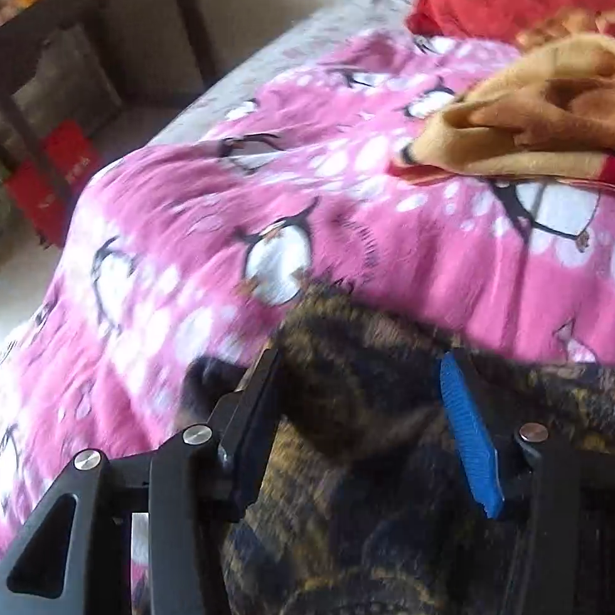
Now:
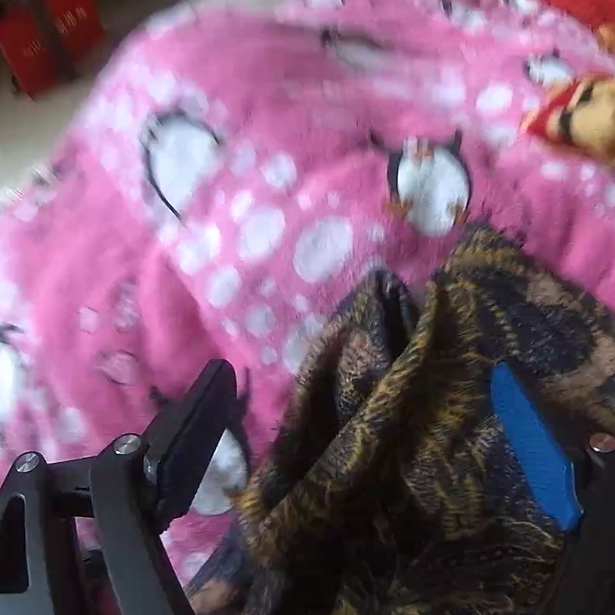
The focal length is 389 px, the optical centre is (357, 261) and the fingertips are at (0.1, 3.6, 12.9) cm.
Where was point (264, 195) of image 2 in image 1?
[159, 301]
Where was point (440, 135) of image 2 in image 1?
[299, 208]
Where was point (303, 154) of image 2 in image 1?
[181, 261]
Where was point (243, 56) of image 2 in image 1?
[148, 190]
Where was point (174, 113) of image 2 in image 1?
[105, 247]
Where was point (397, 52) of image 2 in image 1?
[295, 140]
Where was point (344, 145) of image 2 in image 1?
[213, 245]
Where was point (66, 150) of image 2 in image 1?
[53, 290]
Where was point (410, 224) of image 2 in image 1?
[257, 299]
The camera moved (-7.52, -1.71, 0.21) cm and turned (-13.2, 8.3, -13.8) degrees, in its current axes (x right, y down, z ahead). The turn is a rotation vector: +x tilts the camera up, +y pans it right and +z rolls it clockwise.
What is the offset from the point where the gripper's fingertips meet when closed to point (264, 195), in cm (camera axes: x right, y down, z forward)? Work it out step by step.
In image 1: (159, 301)
Lens distortion: too large to triangulate
Depth ≈ 14.1 cm
Right of the camera ≈ -3.5 cm
Down from the camera ≈ -2.5 cm
From the fingertips = (right, down, depth) − fingertips = (-3.5, -2.5, 14.1) − (0.1, 3.6, 12.9) = (-3.6, -6.1, 1.2) cm
Between the fingers? no
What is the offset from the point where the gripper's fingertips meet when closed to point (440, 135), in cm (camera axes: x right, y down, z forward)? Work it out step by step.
In image 1: (299, 208)
Lens distortion: small
Corrected for the turn = (299, 208) rotated by (13.2, -8.3, 13.8) degrees = (262, 88)
Shift in x = 262 − 440 = -178 px
Pixels from centre = 262 − 357 = -95 px
Depth = (focal length × move right − pixels from centre × move ahead) / shift = (389 × (-7.52) − (-95) × 0.21) / (-178) = (-2925.28 − (-19.95)) / (-178) = -2905.33 / (-178) = 16.3 cm
Right of the camera ≈ 3.7 cm
Down from the camera ≈ -5.6 cm
From the fingertips = (right, down, depth) − fingertips = (3.7, -5.6, 16.3) − (0.1, 3.6, 12.9) = (3.6, -9.2, 3.4) cm
Between the fingers? no
